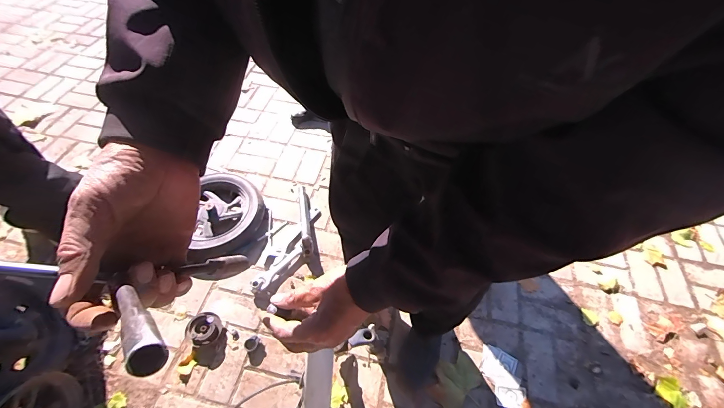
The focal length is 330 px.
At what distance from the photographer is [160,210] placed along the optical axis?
0.841ft

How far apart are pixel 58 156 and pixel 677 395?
242.3 cm

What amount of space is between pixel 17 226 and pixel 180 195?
1403 millimetres

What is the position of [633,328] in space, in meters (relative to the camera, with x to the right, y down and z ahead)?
(0.907, 0.417, 1.088)

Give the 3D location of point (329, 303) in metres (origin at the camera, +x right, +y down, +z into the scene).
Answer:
(-0.034, 0.103, 0.337)

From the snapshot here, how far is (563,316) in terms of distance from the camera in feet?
3.571

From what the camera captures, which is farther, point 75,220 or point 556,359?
point 556,359

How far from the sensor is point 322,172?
4.704ft

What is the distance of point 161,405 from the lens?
89.6 cm

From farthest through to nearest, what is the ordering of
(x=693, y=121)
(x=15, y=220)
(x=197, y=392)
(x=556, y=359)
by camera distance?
(x=15, y=220)
(x=556, y=359)
(x=197, y=392)
(x=693, y=121)

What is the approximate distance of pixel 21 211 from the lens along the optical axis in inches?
43.31

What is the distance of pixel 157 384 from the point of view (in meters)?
0.914

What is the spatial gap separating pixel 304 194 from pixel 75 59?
172.6 centimetres

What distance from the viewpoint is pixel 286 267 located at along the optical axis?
3.741ft

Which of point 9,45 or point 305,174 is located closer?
point 305,174

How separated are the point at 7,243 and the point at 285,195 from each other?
0.962 metres

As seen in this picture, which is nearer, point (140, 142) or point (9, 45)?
point (140, 142)

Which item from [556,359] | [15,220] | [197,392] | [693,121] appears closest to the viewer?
[693,121]

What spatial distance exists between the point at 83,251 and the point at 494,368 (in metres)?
1.083

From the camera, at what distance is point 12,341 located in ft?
2.532

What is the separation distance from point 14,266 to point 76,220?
6.4 cm

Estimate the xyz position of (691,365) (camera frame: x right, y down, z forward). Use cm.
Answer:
(103.2, 50.4, 101.8)

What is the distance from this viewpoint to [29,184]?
104.0cm
